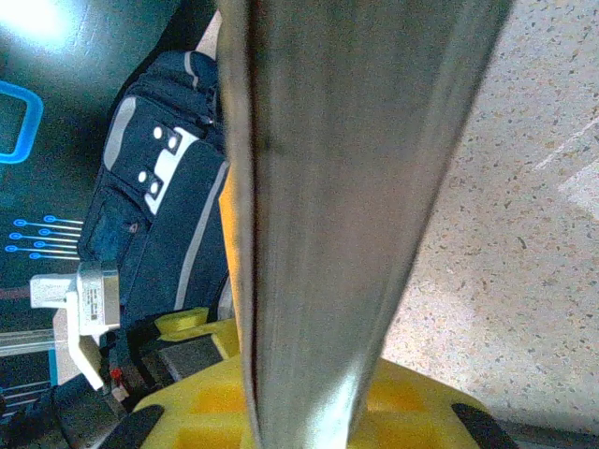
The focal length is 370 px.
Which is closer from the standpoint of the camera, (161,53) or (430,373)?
(430,373)

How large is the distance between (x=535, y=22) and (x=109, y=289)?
309 mm

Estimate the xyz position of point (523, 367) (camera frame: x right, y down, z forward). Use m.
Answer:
(0.125, 0.078, 0.203)

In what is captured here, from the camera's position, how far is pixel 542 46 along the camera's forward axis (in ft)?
0.694

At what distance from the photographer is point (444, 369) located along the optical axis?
0.765 feet

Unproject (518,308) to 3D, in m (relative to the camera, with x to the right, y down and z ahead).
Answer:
(0.124, 0.046, 0.208)

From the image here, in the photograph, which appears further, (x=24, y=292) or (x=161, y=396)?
(x=24, y=292)

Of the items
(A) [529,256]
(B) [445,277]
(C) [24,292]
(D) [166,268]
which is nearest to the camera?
(A) [529,256]

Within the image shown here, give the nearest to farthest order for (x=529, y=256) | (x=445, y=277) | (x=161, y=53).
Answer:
(x=529, y=256) < (x=445, y=277) < (x=161, y=53)

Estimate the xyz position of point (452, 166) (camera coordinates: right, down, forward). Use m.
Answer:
(0.100, -0.041, 0.242)

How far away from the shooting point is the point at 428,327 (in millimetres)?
243

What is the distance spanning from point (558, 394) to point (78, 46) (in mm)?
574

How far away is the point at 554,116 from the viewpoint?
0.204m

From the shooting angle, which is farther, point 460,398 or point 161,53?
point 161,53

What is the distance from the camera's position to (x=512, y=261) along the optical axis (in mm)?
212

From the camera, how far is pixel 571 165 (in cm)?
19.7

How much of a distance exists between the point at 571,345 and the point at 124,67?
0.555 m

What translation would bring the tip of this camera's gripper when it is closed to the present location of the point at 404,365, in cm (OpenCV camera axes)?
(7.0, 6.0, 15.8)

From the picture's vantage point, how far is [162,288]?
0.380 meters

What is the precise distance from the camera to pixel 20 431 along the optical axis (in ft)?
0.735

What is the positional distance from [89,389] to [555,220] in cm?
30.2

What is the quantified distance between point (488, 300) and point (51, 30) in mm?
528

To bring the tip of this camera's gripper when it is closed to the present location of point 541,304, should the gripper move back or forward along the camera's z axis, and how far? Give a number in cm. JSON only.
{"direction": "forward", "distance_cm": 10.7}

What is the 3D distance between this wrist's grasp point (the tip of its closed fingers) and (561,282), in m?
0.172

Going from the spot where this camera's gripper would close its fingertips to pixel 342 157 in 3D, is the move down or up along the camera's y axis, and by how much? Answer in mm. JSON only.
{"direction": "up", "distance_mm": 43}

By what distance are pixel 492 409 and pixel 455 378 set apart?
2.5 cm

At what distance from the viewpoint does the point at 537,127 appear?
0.210 meters
